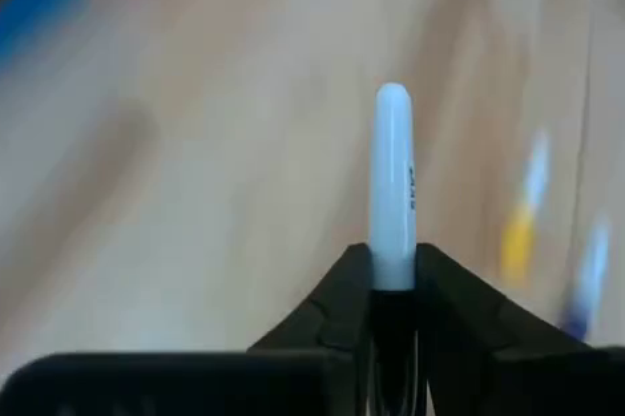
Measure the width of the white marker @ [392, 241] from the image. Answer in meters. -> ~0.011 m.
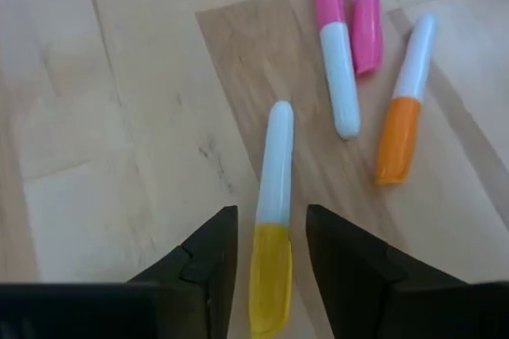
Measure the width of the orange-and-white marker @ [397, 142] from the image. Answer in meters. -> ~0.012 m.
